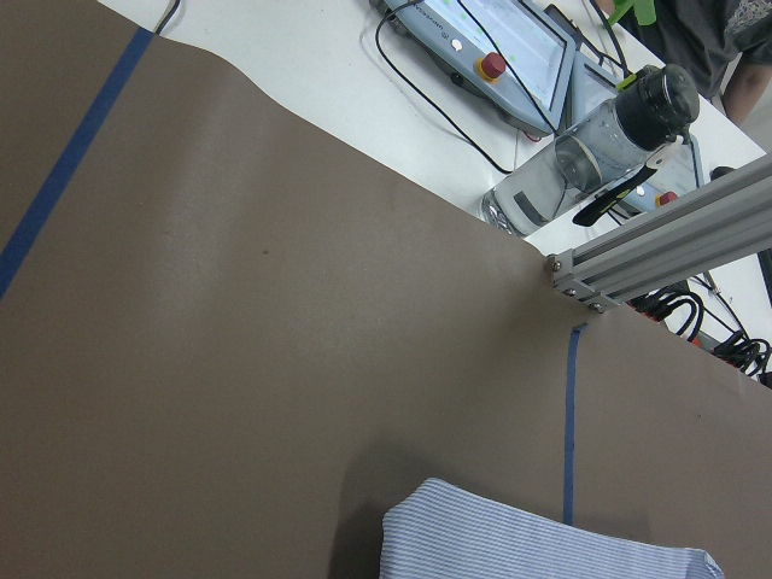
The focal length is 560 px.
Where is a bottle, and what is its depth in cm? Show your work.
Position in the image: (607, 145)
Endpoints: (571, 127), (612, 181)
Apparent span = √((612 - 571)² + (181 - 127)²) = 68 px
True span ≈ 6.5 cm
Distance = focal length · true span / apparent span = 560 · 6.5 / 68 = 53.5 cm
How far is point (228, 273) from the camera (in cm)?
34.0
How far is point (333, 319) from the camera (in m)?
0.369
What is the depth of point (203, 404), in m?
0.306
